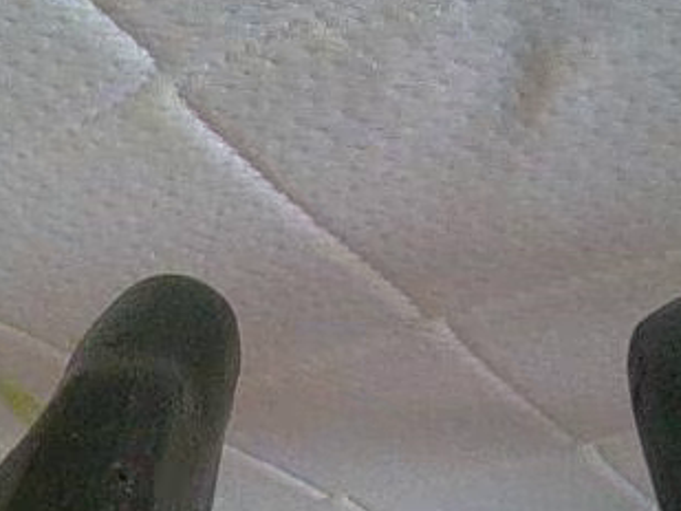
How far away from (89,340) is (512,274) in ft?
0.48

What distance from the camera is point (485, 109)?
6.87 inches

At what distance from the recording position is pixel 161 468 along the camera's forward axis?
2.80 inches

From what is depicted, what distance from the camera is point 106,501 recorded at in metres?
0.07

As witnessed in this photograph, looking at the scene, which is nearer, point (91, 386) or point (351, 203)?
point (91, 386)

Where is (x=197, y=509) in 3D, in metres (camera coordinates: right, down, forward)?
(-0.014, 0.024, 0.085)

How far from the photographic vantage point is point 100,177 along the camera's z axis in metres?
0.20

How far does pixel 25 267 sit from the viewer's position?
23.1 centimetres

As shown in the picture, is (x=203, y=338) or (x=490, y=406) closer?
(x=203, y=338)

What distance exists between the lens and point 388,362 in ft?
0.86

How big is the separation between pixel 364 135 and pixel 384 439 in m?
0.16

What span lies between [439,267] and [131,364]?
0.483 ft

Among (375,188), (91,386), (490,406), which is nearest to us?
(91,386)

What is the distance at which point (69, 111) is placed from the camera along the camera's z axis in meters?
0.18

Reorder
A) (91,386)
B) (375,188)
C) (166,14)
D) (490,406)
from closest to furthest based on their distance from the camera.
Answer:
(91,386) → (166,14) → (375,188) → (490,406)

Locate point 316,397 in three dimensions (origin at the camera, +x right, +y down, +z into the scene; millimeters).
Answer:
(-8, 45, 285)

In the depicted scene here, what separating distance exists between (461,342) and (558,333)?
2.7 cm

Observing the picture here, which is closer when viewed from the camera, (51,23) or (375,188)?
(51,23)

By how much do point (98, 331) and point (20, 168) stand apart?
0.12 m

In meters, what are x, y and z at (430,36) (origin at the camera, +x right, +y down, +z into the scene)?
(0.016, -0.039, 0.160)

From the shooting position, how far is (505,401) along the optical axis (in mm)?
282

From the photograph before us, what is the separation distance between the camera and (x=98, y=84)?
17.6cm
